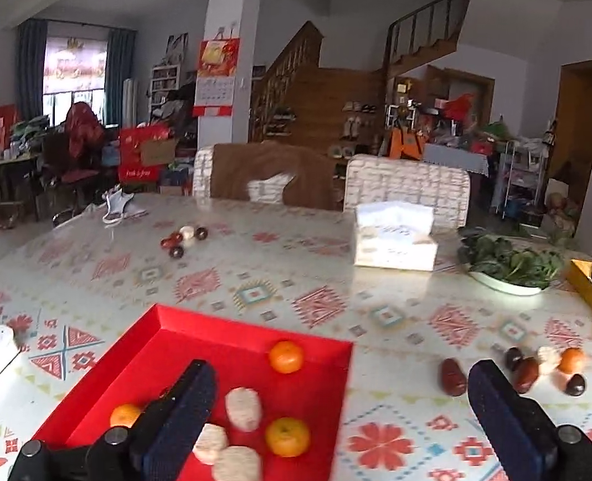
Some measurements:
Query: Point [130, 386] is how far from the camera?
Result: Approx. 28.9 cm
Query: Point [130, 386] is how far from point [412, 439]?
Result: Approx. 27.3 cm
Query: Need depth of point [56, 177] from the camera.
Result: Approx. 272.9 cm
